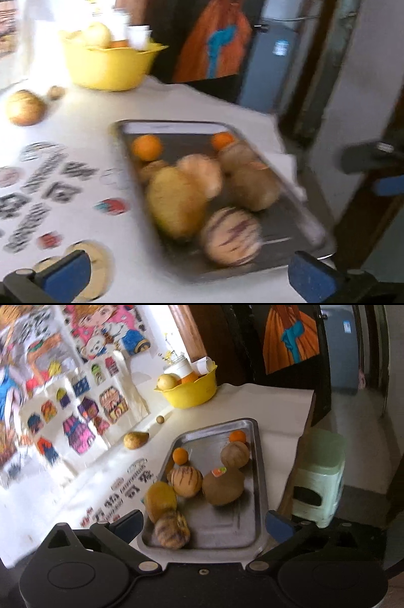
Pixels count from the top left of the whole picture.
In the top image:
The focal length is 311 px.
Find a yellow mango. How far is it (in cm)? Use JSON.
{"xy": [176, 202], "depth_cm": 26.2}
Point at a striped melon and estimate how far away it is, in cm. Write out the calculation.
Pixel: (231, 236)
Edge pixels: (206, 221), (256, 255)
Span in the image = sqrt((256 - 206)**2 + (255 - 221)**2) = 60 px
Actual span ~ 5.1 cm
Distance = focal length * actual span / span in the image = 311 * 5.1 / 60 = 26.4 cm
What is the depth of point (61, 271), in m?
0.11
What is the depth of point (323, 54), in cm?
215.0
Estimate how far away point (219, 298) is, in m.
0.23
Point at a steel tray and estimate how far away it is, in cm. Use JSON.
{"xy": [283, 223], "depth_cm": 33.5}
